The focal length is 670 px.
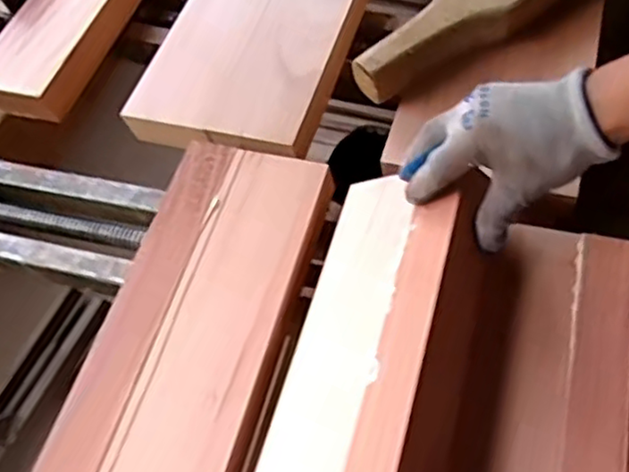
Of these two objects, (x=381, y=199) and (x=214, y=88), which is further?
(x=214, y=88)

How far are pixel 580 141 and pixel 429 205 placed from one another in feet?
0.435

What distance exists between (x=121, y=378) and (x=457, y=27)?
0.414m

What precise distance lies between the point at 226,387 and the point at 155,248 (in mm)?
131

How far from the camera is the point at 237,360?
1.891 ft

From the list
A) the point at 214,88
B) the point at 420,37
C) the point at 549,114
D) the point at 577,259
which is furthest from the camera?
the point at 214,88

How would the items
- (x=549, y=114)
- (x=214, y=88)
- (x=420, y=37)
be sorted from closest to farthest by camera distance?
(x=549, y=114), (x=420, y=37), (x=214, y=88)

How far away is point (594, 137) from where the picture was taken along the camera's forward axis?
0.432 m

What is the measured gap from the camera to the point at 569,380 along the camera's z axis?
0.506 meters

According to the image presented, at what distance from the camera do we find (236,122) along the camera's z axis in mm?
672

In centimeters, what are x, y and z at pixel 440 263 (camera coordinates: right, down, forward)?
(9.2, 2.0, 48.4)

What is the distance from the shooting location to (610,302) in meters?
0.521

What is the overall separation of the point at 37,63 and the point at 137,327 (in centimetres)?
32.6

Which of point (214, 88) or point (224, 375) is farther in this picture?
point (214, 88)

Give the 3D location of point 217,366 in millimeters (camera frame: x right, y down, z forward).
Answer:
(-72, 101, 573)

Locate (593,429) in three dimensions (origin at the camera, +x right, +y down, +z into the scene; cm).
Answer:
(20.2, 14.0, 48.4)

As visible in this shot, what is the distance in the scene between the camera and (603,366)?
0.501 m

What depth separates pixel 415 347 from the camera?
477 mm

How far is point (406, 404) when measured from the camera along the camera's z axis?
1.531ft

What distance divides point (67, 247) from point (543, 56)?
501mm

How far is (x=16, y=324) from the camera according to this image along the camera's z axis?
1.443m

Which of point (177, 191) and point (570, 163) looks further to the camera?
point (177, 191)

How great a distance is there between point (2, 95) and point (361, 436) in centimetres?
51.2
